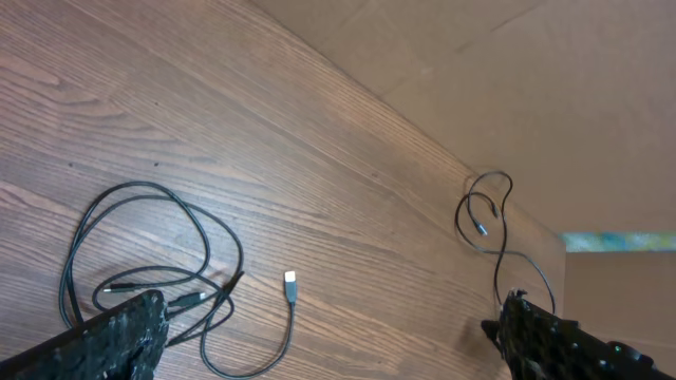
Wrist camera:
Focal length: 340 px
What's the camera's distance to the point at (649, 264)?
approximately 816 mm
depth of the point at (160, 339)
approximately 92 mm
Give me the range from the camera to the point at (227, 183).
approximately 462 mm
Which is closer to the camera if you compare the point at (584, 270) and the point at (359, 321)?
the point at (359, 321)
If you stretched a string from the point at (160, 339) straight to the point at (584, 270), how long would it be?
approximately 1105 mm
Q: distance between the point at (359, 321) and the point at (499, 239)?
approximately 429 mm
